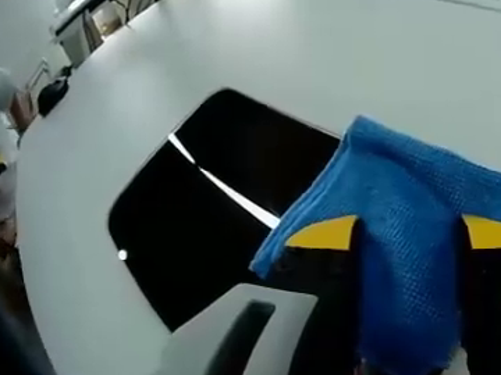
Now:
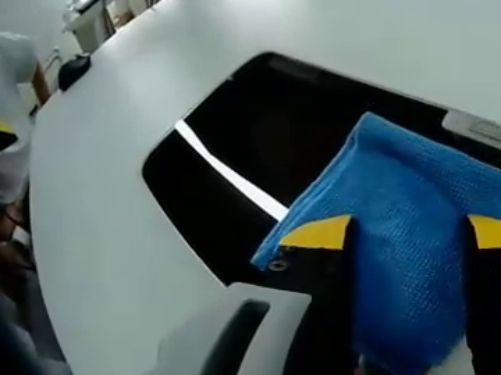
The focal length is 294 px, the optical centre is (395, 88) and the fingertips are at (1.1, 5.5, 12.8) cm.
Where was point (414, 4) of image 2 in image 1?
[395, 22]
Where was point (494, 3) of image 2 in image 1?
[483, 16]
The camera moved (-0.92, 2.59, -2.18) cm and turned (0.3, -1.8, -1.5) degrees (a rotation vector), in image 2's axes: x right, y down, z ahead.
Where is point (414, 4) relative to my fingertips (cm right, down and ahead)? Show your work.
Match in image 1: (395, 22)
Lens distortion: small
Without the rotation = (395, 22) rotated by (-0.3, 1.8, 1.5) degrees = (406, 24)
Parallax in y = 24 - 4 = 20 px
Pixels from centre = 24 - 88 = -64 px
Depth = (focal length * move down - pixels from centre * move ahead) / parallax = (294 * 2.59 - (-64) * (-2.18)) / 20 = (761.46 - 139.52) / 20 = 621.94 / 20 = 31.1 cm
Right of the camera: about 2.1 cm
Down from the camera: about -9.1 cm
From the fingertips = (right, down, depth) - fingertips = (2.1, -9.1, 31.1) - (1.1, 5.5, 12.8) = (1.0, -14.6, 18.3) cm
Between the fingers? no
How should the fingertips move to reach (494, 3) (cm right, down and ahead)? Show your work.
Match in image 1: (483, 16)
Lens distortion: too large to triangulate
Depth: about 30.9 cm
Right of the camera: about 11.3 cm
Down from the camera: about -9.6 cm
From the fingertips = (right, down, depth) - fingertips = (11.3, -9.6, 30.9) - (1.1, 5.5, 12.8) = (10.2, -15.1, 18.1) cm
Between the fingers? no
